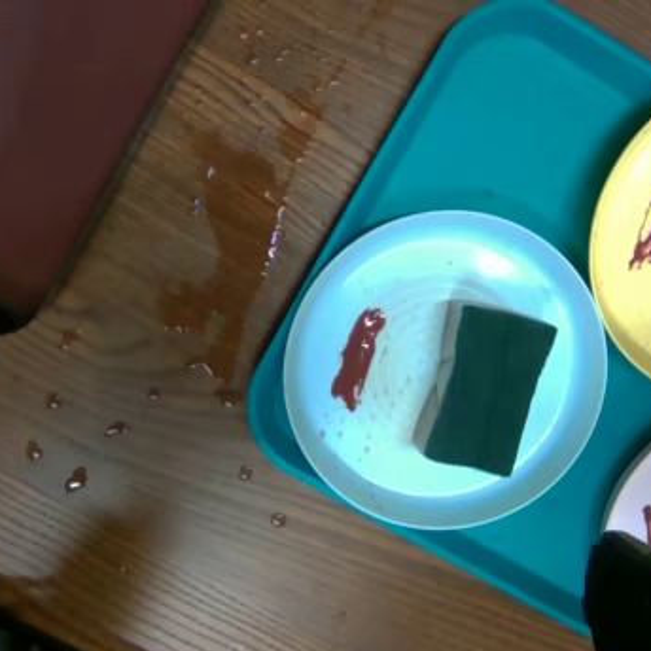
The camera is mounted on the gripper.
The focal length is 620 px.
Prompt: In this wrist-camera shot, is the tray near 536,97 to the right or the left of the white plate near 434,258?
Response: Right

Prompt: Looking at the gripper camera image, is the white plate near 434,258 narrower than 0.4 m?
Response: Yes

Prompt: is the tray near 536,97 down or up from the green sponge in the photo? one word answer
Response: Up

